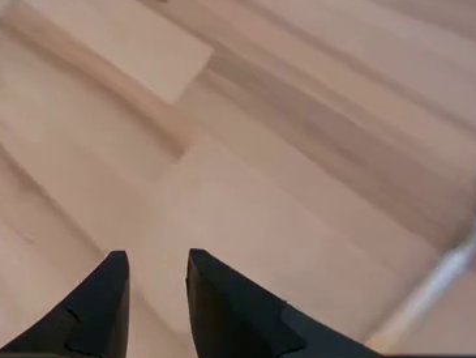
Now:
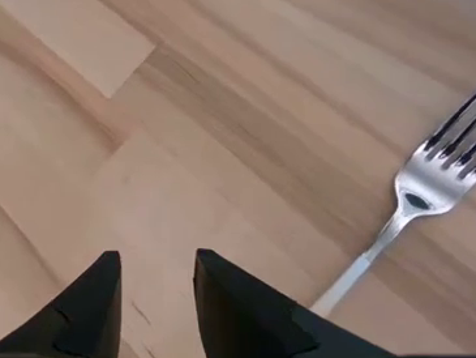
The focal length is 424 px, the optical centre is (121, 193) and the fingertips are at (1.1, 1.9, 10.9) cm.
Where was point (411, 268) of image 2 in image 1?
out of view
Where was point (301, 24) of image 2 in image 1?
[371, 16]
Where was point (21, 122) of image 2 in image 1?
[83, 133]
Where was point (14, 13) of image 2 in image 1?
[70, 30]
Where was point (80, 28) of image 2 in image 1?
[136, 38]
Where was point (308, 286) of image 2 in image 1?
[392, 284]
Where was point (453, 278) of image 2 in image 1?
out of view
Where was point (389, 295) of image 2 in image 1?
out of view
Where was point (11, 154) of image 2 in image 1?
[74, 164]
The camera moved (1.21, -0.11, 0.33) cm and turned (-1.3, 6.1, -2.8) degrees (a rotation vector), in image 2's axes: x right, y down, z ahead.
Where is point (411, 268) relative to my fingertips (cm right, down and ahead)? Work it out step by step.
In image 1: out of view, so can't triangulate
Depth ≈ 18.2 cm
Right of the camera ≈ 12.6 cm
Down from the camera ≈ 3.3 cm
Offset = (right, down, depth) - fingertips = (12.6, 3.3, 18.2) - (1.1, 1.9, 10.9) = (11.5, 1.4, 7.3) cm
Would closing now pinch that exact spot? no
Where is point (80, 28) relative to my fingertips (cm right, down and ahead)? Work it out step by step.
In image 1: (136, 38)
Lens distortion: small
Corrected for the turn = (136, 38) rotated by (1.3, -6.1, 2.8) degrees = (99, 27)
Disparity in x = 99 - 80 = 19 px
Pixels from centre = 99 - 121 = -22 px
Depth = (focal length · move right - pixels from centre · move ahead) / disparity = (424 · 1.21 - (-22) · 0.33) / 19 = (513.04 - (-7.26)) / 19 = 520.3 / 19 = 27.4 cm
Right of the camera = (x - centre x) · depth / focal length = (80 - 121) · 27.4 / 424 = -2.6 cm
Down from the camera = (y - centre y) · depth / focal length = (28 - 193) · 27.4 / 424 = -10.7 cm
Offset = (right, down, depth) - fingertips = (-2.6, -10.7, 27.4) - (1.1, 1.9, 10.9) = (-3.7, -12.6, 16.5) cm
Would closing now pinch that exact spot? no
